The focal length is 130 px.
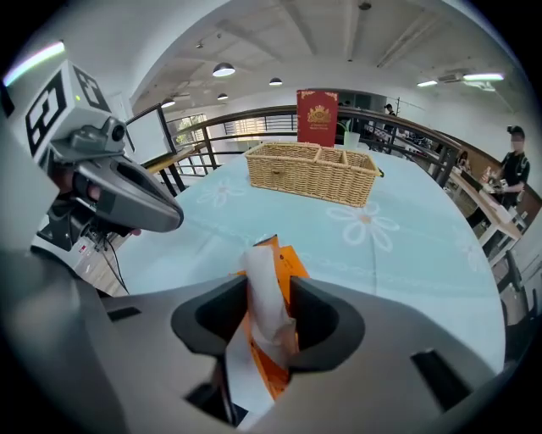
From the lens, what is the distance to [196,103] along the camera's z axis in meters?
3.758

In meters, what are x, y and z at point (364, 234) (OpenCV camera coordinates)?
(0.174, 0.036, 0.201)

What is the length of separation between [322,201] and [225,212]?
224 millimetres

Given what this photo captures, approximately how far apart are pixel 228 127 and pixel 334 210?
22.700 feet

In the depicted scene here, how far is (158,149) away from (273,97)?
18.288ft

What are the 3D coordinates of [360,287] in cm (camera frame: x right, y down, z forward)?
(12.4, 10.0, 13.9)

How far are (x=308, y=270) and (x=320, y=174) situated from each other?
19.1 cm

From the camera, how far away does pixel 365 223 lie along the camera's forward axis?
22.0 cm

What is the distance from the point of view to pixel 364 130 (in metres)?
3.060

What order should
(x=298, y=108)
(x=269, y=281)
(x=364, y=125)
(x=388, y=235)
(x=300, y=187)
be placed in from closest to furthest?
(x=269, y=281) < (x=388, y=235) < (x=300, y=187) < (x=298, y=108) < (x=364, y=125)

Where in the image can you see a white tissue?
(261, 292)

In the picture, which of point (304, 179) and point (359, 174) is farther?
point (304, 179)

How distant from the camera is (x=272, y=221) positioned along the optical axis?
0.250 metres

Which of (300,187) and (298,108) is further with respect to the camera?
(298,108)

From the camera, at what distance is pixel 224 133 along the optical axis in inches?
210.62

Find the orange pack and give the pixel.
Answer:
[288, 264]

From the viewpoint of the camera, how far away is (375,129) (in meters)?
2.563

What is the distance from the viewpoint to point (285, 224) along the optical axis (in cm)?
24.2

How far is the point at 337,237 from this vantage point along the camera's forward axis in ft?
0.675
